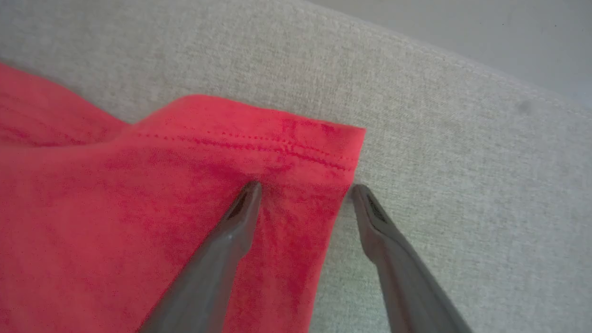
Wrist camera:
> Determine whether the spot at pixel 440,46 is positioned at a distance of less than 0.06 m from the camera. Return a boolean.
false
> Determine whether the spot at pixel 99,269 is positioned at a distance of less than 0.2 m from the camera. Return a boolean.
true
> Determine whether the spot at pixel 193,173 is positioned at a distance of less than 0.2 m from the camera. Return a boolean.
true
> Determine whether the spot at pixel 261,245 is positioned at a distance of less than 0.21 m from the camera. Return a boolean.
true
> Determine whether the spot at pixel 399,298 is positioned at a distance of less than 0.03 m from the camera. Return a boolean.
false
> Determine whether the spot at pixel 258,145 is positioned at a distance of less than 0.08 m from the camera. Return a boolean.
false
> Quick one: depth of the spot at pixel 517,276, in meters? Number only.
0.114
